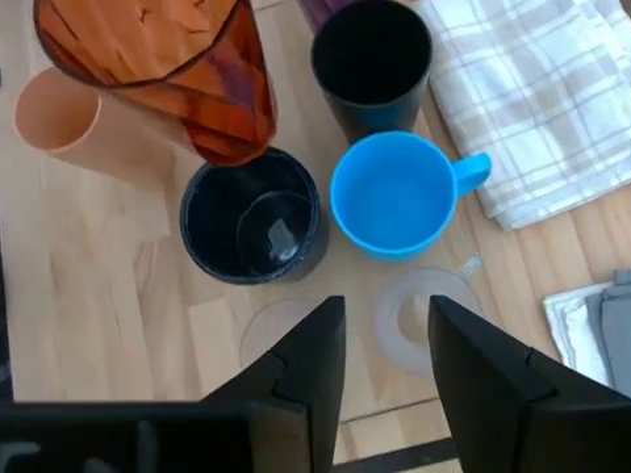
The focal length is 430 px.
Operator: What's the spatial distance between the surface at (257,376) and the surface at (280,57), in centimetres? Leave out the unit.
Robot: 41.7
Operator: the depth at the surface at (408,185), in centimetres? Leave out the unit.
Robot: 35.9
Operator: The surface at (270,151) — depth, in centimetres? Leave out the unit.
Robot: 30.6
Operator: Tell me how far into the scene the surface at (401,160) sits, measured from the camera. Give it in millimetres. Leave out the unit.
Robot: 328
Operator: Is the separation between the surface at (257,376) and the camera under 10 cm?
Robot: Yep.
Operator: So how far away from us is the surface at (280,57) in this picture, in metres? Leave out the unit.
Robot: 0.429
